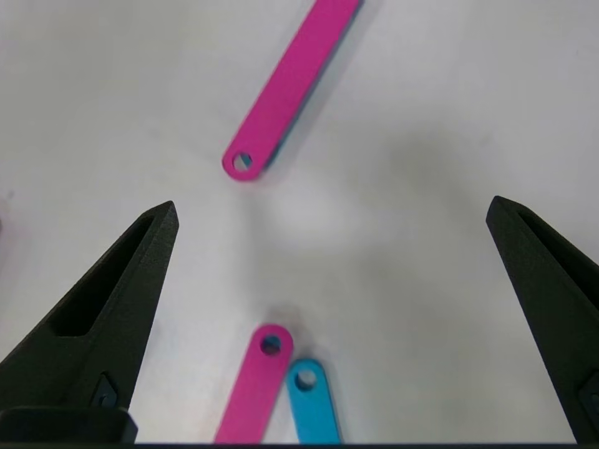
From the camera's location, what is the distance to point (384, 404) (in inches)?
7.29

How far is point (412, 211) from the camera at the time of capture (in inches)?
7.91

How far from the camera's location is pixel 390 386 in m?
0.187

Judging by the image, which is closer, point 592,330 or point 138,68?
point 592,330

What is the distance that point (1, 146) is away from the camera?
0.702 ft

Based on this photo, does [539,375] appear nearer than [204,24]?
Yes

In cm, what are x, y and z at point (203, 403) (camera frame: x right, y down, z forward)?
(-4.5, 8.4, 18.8)

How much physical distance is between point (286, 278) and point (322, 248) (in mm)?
23

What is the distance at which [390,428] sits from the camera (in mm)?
183

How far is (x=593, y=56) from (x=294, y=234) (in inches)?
7.17

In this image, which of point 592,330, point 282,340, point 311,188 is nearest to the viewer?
point 592,330

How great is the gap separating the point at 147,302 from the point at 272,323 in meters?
0.088

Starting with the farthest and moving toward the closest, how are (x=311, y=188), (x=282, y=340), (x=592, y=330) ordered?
(x=311, y=188) > (x=282, y=340) > (x=592, y=330)

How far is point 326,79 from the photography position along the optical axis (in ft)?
0.702

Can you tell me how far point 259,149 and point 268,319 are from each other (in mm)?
82

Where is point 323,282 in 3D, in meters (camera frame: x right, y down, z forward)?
(0.012, 0.028, 0.196)

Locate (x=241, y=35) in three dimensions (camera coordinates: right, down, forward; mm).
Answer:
(-31, -102, 220)

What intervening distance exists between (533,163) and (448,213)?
0.168ft

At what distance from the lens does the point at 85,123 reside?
0.214 metres

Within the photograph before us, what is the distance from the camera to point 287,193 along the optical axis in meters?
0.204

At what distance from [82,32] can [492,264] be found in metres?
0.249

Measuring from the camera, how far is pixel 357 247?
0.198m

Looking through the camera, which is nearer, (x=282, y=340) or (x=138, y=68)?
(x=282, y=340)
